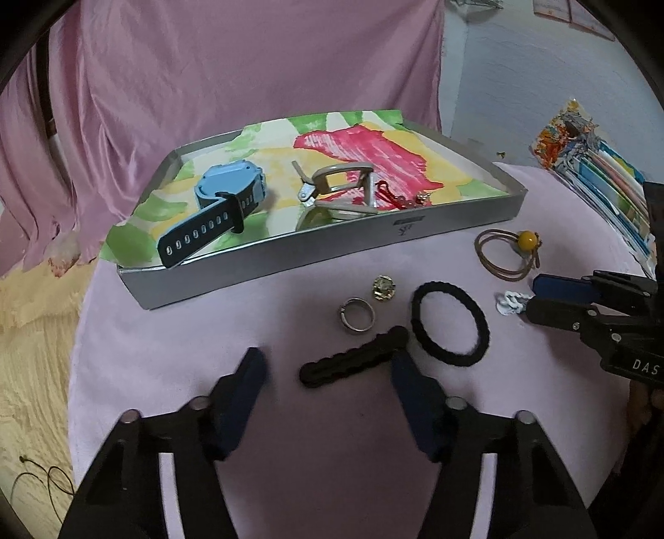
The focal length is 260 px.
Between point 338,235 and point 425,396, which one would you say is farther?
point 338,235

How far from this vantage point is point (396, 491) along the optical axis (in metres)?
0.082

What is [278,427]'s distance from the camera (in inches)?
3.99

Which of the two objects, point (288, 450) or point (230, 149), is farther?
point (230, 149)

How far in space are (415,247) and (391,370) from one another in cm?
9.9

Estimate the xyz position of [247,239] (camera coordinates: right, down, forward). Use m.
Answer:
(-0.058, -0.036, 0.175)

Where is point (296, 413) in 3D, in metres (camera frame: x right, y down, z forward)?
(-0.014, 0.057, 0.106)

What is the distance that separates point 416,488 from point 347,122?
0.397 meters

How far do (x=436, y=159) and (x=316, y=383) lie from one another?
309mm

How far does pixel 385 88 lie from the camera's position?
2.498 feet

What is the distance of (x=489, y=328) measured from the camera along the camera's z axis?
13.4 cm

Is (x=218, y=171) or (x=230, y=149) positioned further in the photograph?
(x=230, y=149)

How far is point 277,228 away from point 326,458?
153 millimetres

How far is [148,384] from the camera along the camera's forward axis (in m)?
0.108

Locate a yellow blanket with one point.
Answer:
(33, 332)

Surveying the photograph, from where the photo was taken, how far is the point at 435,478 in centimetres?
8.4

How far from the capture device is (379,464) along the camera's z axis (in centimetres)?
9.1

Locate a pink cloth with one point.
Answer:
(233, 75)

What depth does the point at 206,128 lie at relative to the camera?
2.161 ft
